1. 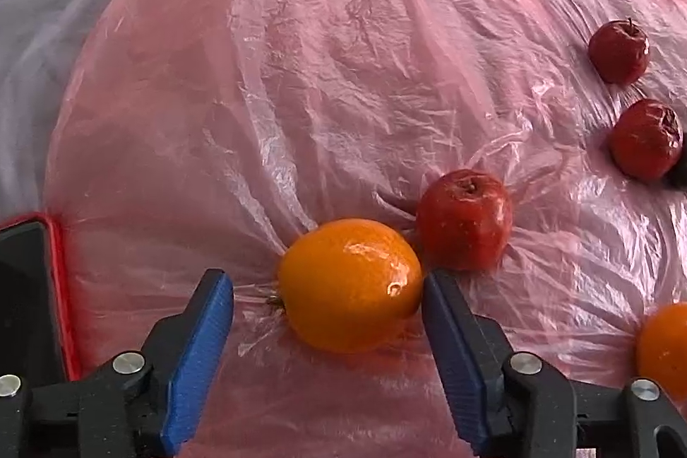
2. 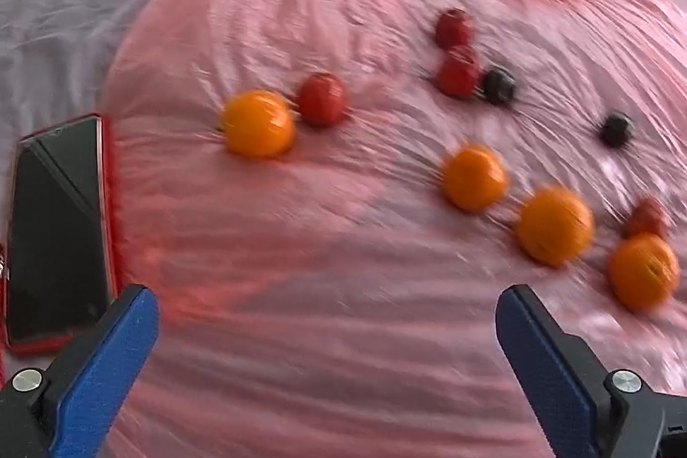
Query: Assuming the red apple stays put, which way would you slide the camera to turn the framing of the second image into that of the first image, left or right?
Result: left
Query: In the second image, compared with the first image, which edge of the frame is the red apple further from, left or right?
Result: right
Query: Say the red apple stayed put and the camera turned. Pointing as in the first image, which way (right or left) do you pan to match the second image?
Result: right
